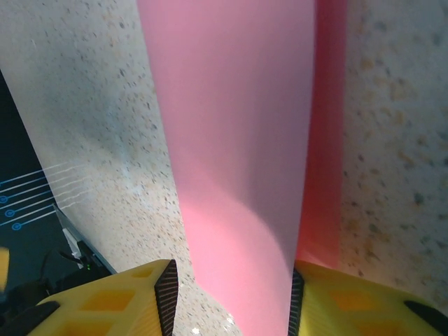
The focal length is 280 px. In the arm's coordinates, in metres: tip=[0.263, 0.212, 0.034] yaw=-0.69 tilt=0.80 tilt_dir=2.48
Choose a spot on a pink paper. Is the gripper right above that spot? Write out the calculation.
Pink paper: pixel (231, 61)
Spot straight below the gripper: (277, 234)
Error right in the image ≈ -0.025 m
Error up in the image ≈ 0.063 m
Image right, in the arm's axes = (cos(yaw), sin(yaw)) = (cos(-0.69), sin(-0.69)) = (0.771, -0.637)
Image up, in the arm's axes = (-sin(yaw), cos(yaw)) = (0.637, 0.771)
Move = error right * image right + error up * image up = -0.025 * (0.771, -0.637) + 0.063 * (0.637, 0.771) = (0.021, 0.064) m
New position = tip + move = (0.263, 0.212) + (0.021, 0.064) = (0.284, 0.276) m
Distance to move = sqrt(0.021^2 + 0.064^2) = 0.067 m
Lined up (within 0.02 m)? 0.067 >= 0.02, so no
